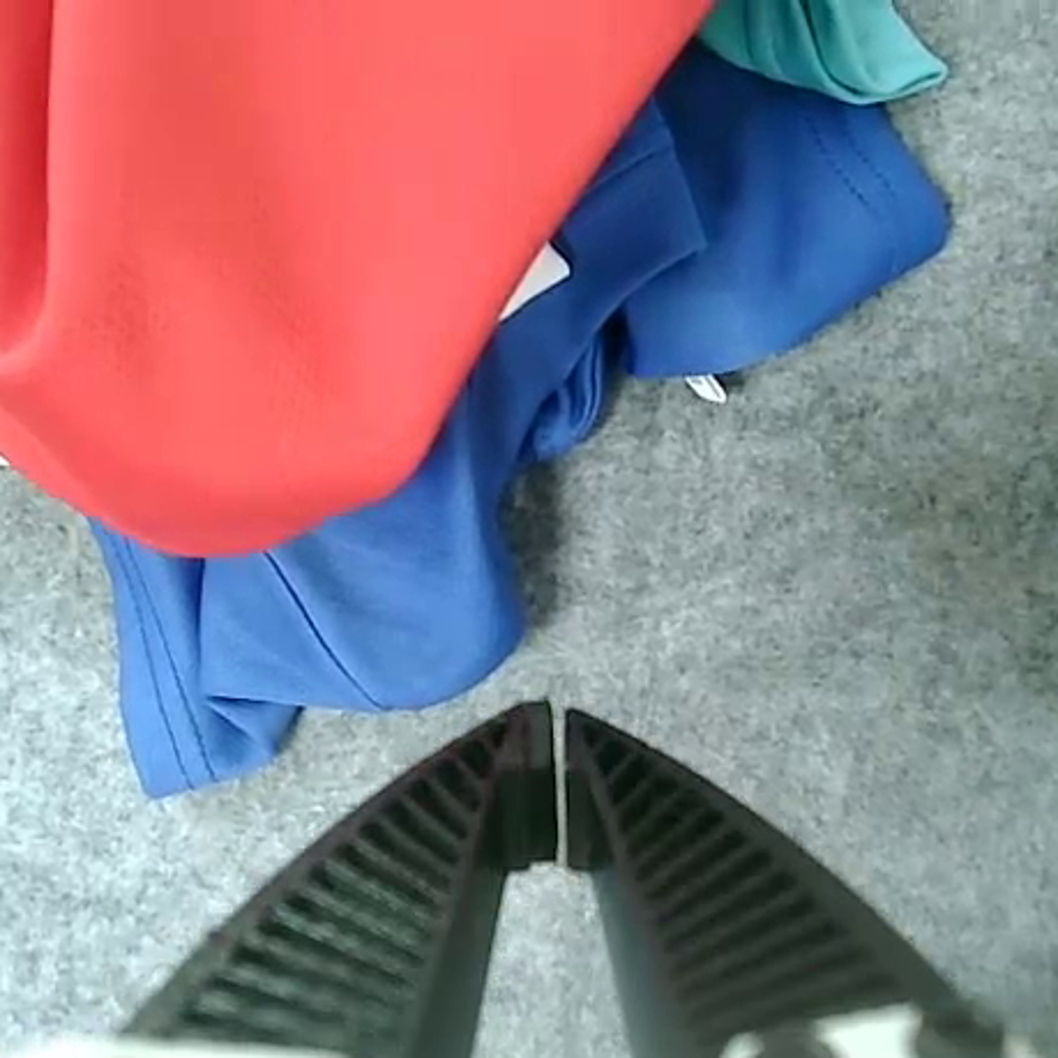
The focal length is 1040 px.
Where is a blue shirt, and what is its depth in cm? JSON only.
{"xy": [386, 577], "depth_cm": 21.5}
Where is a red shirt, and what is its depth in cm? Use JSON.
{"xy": [229, 233], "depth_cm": 11.8}
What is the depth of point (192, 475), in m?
0.13
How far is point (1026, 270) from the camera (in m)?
0.22
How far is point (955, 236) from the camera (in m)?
0.23
